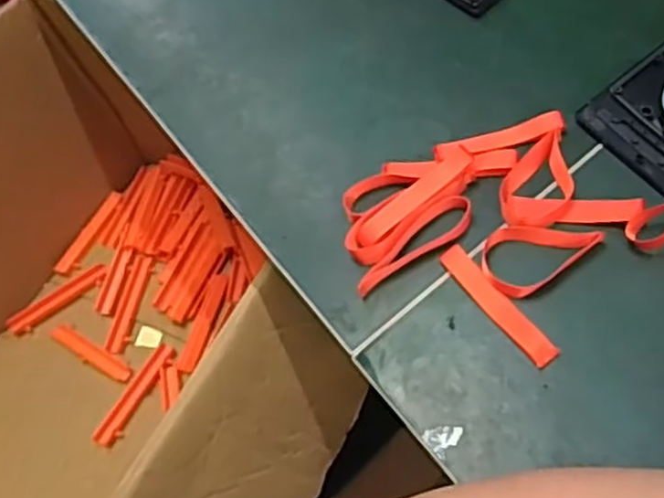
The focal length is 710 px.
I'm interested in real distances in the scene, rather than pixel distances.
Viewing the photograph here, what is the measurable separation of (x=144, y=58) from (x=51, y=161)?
0.38 m

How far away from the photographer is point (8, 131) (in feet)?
2.93

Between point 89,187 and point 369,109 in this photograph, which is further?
point 89,187

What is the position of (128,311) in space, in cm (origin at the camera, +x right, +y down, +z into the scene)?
(-23.1, 6.6, 97.2)

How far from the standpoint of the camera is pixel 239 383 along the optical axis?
607 millimetres

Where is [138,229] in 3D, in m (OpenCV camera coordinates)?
(-0.233, -0.033, 1.008)

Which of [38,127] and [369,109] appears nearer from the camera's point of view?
[369,109]

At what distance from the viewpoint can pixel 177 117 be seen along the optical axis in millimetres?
590

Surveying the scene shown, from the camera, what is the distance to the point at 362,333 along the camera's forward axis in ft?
1.56

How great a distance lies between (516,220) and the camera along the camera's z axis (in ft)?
1.57

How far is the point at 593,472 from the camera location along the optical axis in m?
0.35

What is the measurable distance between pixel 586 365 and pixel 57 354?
2.336 ft

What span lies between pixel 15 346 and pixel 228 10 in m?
0.54

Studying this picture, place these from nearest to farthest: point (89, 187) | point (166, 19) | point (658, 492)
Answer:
point (658, 492), point (166, 19), point (89, 187)

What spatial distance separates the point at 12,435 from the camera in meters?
0.94

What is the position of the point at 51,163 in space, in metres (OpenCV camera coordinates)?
(-0.321, -0.112, 0.963)

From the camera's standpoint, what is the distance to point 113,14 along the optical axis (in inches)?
25.51

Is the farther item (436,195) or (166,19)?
(166,19)

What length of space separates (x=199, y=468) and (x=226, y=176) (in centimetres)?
21.7

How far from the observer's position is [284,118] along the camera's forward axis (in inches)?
22.51

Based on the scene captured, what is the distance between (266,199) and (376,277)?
0.11m

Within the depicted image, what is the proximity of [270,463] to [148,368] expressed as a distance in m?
0.33

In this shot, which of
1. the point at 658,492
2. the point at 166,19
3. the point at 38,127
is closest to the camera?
the point at 658,492
